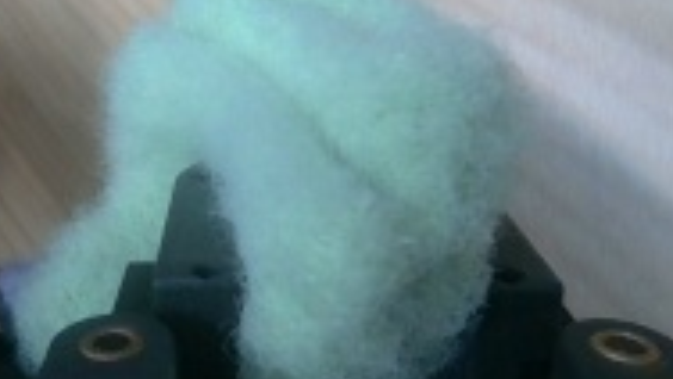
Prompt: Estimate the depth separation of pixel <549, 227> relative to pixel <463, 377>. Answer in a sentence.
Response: Taking pixel <463, 377> as the reference, pixel <549, 227> is farther away by 1.8 inches.

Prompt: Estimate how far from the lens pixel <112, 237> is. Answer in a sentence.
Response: The estimated depth of pixel <112, 237> from the camera is 3.5 inches.

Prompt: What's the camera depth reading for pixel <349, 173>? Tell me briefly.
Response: The picture puts pixel <349, 173> at a depth of 2.9 inches.

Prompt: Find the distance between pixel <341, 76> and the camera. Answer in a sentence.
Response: The estimated depth of pixel <341, 76> from the camera is 3.0 inches.

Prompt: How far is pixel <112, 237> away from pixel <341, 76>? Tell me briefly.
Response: Straight-line distance, pixel <112, 237> to pixel <341, 76>: 1.4 inches.

